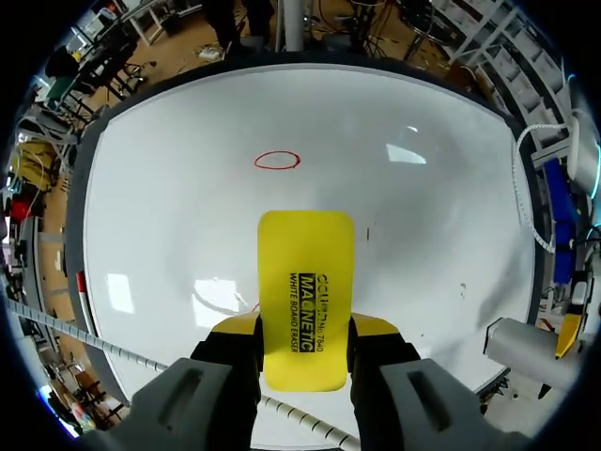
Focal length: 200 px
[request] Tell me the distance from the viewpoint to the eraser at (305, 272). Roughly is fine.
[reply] 9 cm, roughly.
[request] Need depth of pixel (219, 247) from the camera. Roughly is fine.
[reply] About 19 cm from the camera.
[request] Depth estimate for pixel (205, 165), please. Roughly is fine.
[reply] The depth is 19 cm.
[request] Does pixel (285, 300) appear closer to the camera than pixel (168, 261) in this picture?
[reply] yes
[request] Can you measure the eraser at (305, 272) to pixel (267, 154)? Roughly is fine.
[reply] Looks like 15 cm.
